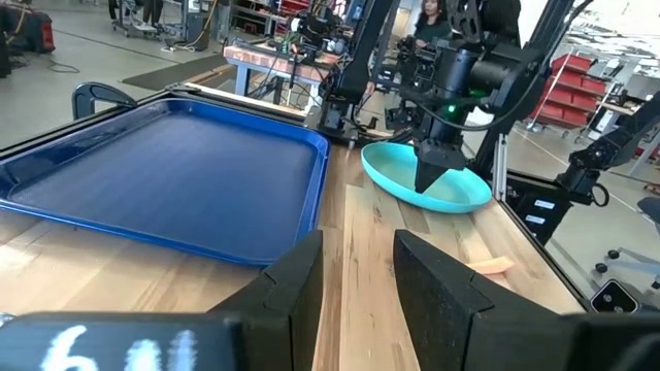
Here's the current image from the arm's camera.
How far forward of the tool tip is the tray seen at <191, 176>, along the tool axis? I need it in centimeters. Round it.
36 cm
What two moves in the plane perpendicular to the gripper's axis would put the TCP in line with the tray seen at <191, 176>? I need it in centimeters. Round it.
21 cm to the left, 9 cm down
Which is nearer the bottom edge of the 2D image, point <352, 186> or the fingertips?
the fingertips
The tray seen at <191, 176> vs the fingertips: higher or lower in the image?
higher
